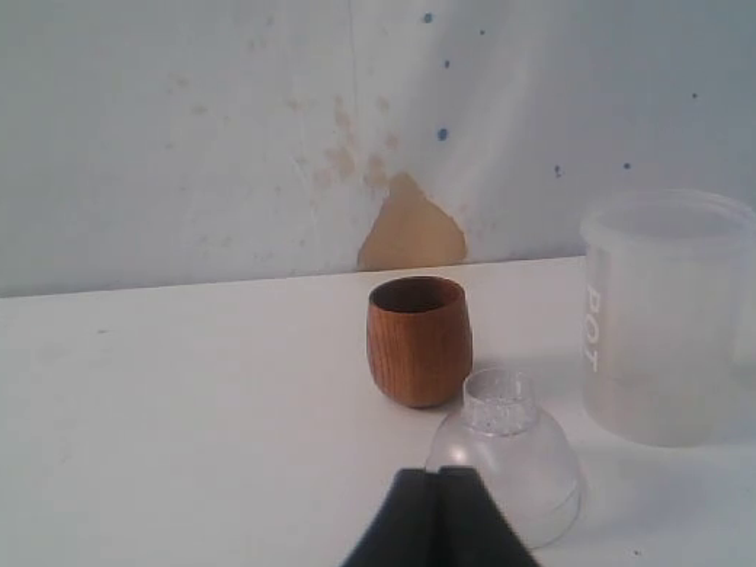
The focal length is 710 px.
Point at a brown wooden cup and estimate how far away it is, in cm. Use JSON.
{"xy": [428, 345], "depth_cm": 47.2}
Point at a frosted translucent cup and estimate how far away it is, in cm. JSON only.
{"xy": [669, 253], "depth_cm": 38.9}
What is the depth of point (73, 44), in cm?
58.8
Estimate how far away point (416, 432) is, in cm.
46.8
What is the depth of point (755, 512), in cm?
38.9
